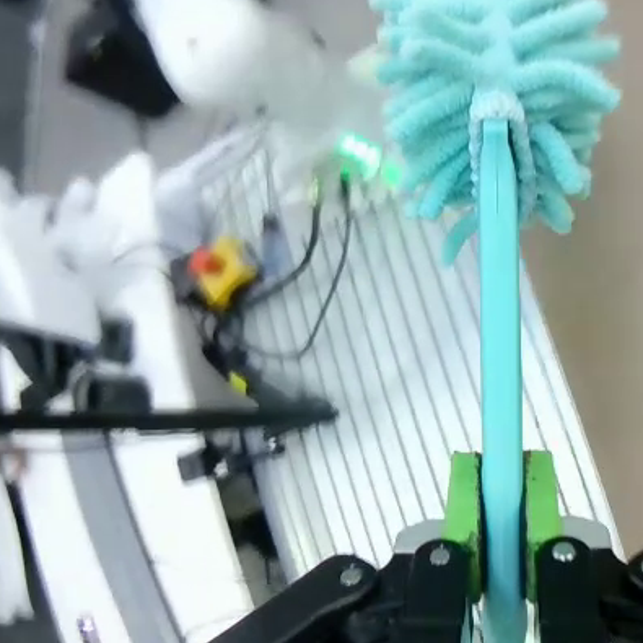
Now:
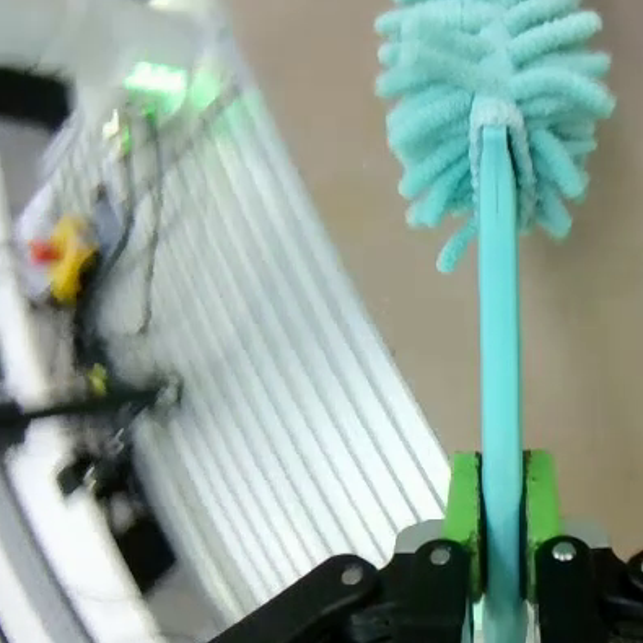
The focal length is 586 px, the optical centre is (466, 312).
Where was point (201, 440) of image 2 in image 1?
[338, 457]
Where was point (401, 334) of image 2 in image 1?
[590, 420]
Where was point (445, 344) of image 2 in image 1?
[622, 433]
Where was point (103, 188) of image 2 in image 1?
[273, 219]
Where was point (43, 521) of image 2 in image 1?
[145, 501]
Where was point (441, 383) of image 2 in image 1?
[614, 459]
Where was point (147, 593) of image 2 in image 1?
[248, 583]
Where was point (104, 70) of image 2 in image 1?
[321, 122]
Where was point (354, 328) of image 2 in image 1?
hidden
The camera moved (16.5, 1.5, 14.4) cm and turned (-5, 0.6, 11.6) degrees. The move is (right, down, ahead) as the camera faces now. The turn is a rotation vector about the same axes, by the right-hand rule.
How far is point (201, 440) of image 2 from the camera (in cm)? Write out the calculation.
Match in image 1: (338, 457)
Lens distortion: too large to triangulate
Depth ≈ 63.9 cm
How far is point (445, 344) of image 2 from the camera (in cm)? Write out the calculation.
Match in image 1: (622, 433)
Lens distortion: too large to triangulate
Depth ≈ 37.7 cm
